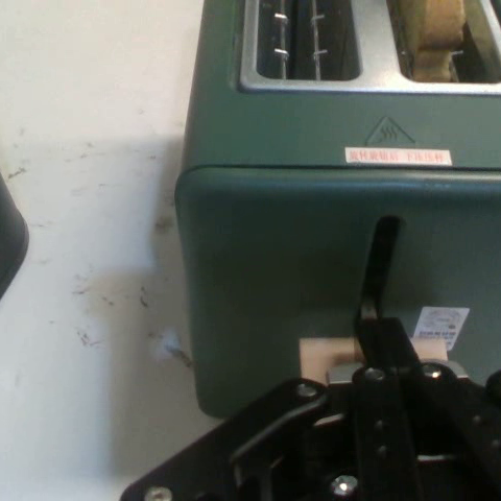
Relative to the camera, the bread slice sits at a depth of 23.9 cm.
